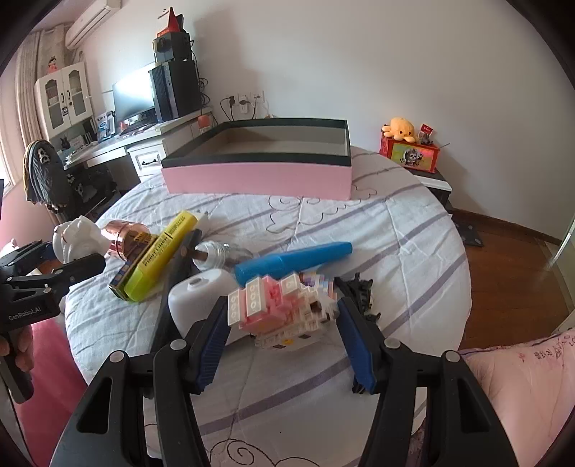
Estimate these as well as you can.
Query: Estimate the depth separation of the spot at pixel <390, 198> relative to the spot at pixel <119, 337>.
Result: About 0.123 meters.
Query: 0.029 meters — is the spot at pixel <381, 352> closer than that to the camera?
Result: No.
Query: closer one? the spot at pixel <178, 193> / the spot at pixel <258, 74>
Result: The spot at pixel <178, 193>.
Query: How far back from the lens is the spot at pixel <419, 101>?
Result: About 0.927 meters.
